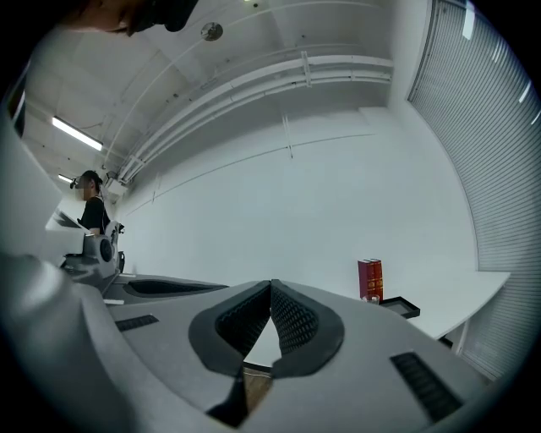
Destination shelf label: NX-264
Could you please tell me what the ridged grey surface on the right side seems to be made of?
It looks like metal.
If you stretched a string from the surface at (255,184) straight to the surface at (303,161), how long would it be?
49.1 centimeters
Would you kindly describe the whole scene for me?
This is a wide-angle view of a bright room with plain white walls, overhead pipes and strip lights. A red upright object and a black tray sit on a white surface to the right, with the gripper in the foreground. A person in a dark top is visible on the left, and part of another person's head appears at the top edge.
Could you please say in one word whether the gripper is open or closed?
Closed
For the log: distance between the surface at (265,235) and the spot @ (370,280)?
79.4 centimeters
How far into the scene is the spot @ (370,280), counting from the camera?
58.5 centimeters
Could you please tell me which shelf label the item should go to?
NX-264
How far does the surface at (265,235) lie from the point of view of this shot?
103.0 centimeters
